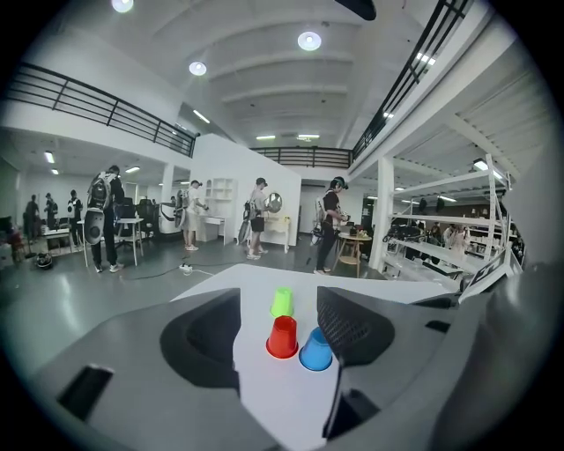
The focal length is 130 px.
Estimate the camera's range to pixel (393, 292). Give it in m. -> Around 0.444 meters.
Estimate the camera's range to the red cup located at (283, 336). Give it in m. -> Around 0.210 meters.
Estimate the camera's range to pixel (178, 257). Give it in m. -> Around 2.262 meters.
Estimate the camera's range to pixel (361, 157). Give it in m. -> Around 3.192 meters.
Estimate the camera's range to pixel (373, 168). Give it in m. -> Around 3.063 meters.
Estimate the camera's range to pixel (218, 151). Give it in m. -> Around 3.797 meters.
